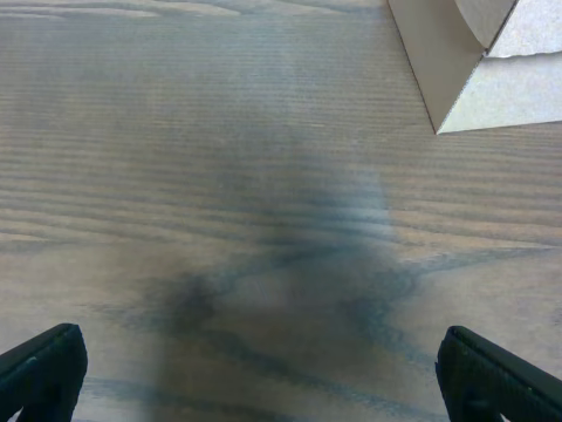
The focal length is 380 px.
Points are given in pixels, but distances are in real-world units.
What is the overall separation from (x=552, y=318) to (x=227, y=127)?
19.7 centimetres

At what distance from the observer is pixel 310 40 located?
26.5 cm

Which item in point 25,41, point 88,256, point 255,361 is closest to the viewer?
point 255,361

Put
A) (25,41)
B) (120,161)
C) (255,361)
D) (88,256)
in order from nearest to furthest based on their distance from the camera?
(255,361)
(88,256)
(120,161)
(25,41)

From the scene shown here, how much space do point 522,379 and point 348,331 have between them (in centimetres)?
11.7

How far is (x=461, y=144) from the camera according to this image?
0.228 meters

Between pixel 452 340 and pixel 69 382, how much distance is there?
92 mm

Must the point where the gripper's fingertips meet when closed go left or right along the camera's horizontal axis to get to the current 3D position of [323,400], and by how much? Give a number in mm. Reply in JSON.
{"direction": "right", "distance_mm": 26}

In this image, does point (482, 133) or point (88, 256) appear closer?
point (88, 256)

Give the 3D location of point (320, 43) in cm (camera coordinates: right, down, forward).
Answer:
(2.7, -11.5, 26.4)

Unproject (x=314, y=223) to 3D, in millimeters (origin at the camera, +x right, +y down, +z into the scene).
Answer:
(18, 7, 206)

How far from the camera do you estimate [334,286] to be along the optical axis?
192 mm

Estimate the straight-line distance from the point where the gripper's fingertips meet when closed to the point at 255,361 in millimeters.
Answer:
89

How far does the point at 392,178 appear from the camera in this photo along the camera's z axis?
0.218 metres

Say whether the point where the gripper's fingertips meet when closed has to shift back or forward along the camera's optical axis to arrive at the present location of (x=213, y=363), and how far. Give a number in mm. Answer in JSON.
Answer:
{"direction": "forward", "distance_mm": 81}

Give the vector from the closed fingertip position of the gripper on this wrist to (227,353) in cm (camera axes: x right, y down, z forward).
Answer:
(-1.8, 3.3, 8.3)

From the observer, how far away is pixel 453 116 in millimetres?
218

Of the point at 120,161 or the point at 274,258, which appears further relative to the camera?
the point at 120,161

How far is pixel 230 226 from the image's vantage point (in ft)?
0.673

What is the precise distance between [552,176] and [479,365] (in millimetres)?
185

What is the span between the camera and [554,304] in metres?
0.189

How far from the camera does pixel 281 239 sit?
20.2cm

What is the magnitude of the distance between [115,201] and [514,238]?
0.216m

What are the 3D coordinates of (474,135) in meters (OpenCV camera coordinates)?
(0.114, -0.045, 0.231)

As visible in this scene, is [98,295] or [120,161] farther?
[120,161]

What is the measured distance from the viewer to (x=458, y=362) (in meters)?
0.088

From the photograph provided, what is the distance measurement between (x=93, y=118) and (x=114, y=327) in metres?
0.135
